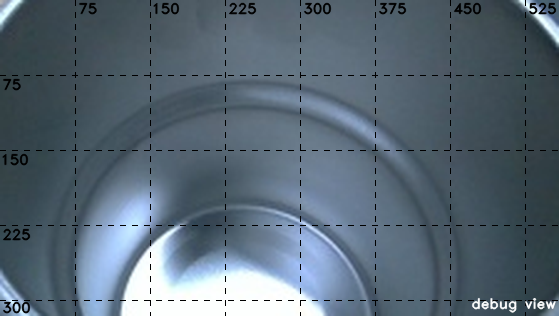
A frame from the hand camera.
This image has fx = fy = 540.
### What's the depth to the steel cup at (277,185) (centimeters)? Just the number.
11.0

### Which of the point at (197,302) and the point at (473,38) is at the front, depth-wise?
point at (473,38)

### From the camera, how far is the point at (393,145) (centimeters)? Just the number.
9.4

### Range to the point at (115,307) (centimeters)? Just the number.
10.1

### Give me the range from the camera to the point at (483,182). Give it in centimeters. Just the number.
8.0

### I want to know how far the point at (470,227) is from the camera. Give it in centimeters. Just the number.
8.2

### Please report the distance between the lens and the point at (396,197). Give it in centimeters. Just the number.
9.7

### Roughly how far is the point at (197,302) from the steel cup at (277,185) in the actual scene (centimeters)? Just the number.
2.8

